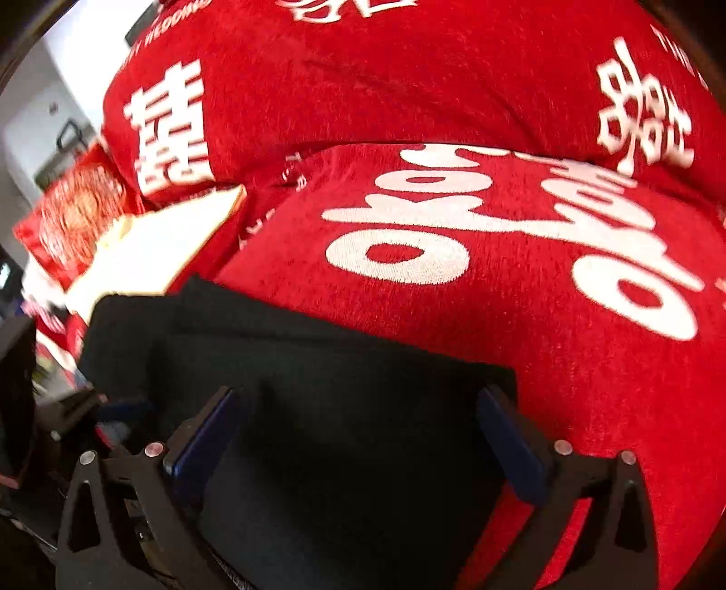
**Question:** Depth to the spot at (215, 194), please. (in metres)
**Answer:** Roughly 0.450m.

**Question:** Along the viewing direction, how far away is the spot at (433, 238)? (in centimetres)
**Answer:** It's about 20.9cm away.

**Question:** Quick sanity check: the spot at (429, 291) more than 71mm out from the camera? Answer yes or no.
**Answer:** yes

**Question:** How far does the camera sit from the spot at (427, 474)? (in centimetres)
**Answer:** Estimated at 10.4cm.

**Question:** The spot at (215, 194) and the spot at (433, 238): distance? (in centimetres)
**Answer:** Close to 43.6cm.

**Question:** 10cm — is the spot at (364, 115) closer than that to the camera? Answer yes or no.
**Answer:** no

